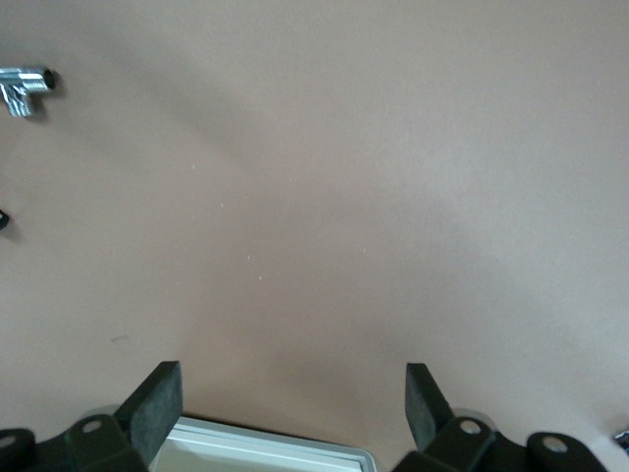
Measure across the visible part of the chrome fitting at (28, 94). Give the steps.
Actual size ≈ 3.7 cm
Endpoints: (28, 67), (28, 116)
Size in the image = 116 - 67 = 49 px
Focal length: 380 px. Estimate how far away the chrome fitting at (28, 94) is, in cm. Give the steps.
Depth = focal length * actual size / size in the image = 380 * 3.7 / 49 = 28.7 cm
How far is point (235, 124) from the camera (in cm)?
33.0
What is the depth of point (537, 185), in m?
0.364
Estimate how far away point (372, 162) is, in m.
0.349
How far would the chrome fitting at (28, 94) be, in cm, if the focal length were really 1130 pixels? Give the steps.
Depth = focal length * actual size / size in the image = 1130 * 3.7 / 49 = 85.3 cm
